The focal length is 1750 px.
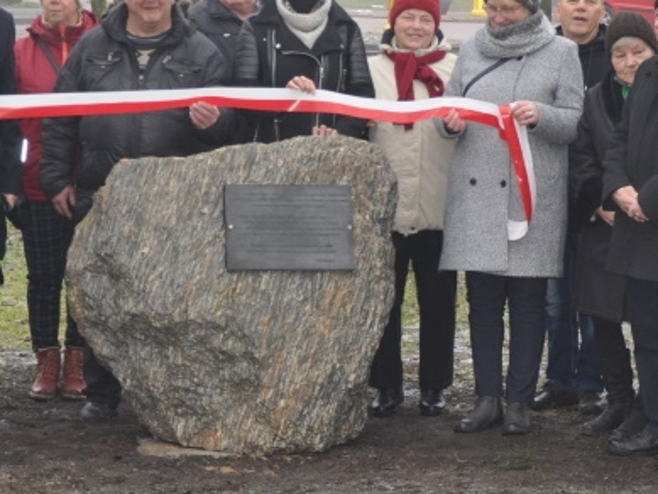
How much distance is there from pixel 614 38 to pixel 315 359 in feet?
6.06

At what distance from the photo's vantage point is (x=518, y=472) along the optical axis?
6.86 metres

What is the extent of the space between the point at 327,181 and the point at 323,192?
60mm

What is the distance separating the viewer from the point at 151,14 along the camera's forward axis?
24.4 feet

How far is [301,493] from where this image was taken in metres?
6.52

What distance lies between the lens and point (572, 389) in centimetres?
824

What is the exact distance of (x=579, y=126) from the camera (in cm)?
744

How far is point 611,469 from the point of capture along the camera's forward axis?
6.97 meters

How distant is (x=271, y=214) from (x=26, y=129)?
5.24 feet

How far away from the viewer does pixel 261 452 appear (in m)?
7.11

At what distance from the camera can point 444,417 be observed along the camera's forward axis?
794 centimetres

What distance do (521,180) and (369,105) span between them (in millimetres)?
722

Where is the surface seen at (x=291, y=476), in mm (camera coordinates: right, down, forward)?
(-143, 880, 6809)

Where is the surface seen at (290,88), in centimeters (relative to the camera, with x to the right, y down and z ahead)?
(-17, -67, 745)

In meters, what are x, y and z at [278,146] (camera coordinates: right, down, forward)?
(-0.21, -0.41, 7.14)

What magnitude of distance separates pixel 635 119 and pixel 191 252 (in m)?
1.85

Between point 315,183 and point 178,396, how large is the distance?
1.02 m

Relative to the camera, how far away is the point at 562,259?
743cm
